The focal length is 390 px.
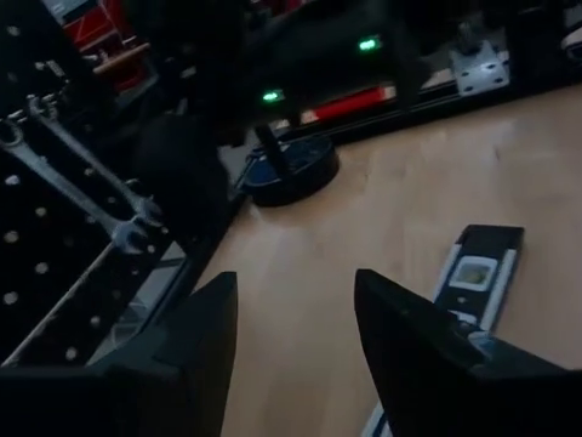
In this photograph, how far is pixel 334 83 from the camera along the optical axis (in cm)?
22.5

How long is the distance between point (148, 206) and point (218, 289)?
1.085 feet

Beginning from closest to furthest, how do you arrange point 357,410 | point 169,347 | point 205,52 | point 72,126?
1. point 169,347
2. point 205,52
3. point 357,410
4. point 72,126

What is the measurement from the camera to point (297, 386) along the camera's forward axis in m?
0.270

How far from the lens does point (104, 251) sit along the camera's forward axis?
1.137 ft

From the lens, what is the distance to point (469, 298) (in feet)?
0.884

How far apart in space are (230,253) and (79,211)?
6.69 inches

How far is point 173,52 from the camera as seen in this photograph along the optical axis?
21.1 centimetres

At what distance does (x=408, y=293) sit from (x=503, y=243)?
0.243 m

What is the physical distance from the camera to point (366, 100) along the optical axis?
0.596m

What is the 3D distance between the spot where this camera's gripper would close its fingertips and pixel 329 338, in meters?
0.200

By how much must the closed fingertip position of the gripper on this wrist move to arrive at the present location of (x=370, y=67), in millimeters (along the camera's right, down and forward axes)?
(40, -102, 107)

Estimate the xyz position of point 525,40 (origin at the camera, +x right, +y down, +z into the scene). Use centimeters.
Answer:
(25.8, -19.6, 44.9)

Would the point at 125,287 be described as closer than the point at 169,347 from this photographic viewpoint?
No

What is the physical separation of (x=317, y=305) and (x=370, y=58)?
0.196 metres

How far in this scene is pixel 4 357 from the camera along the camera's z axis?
257 mm

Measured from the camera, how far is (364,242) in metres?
0.374

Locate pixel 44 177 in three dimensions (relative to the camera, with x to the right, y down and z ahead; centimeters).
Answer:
(-20.7, -3.4, 31.4)

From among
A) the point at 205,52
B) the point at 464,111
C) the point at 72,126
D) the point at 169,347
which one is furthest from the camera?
the point at 464,111

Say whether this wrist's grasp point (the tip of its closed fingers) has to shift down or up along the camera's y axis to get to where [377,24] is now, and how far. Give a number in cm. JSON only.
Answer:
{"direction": "up", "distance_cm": 12.2}

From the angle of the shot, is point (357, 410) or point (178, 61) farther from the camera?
point (357, 410)

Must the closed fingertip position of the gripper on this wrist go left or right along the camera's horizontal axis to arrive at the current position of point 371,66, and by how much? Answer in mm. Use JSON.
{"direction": "right", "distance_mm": 40}

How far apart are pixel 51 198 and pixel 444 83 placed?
50.9 centimetres

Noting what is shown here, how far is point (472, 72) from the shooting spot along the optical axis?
1.748ft

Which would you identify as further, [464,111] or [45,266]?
[464,111]

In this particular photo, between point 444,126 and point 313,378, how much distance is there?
365mm

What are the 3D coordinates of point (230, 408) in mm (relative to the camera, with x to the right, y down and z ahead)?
(-43, 135, 274)
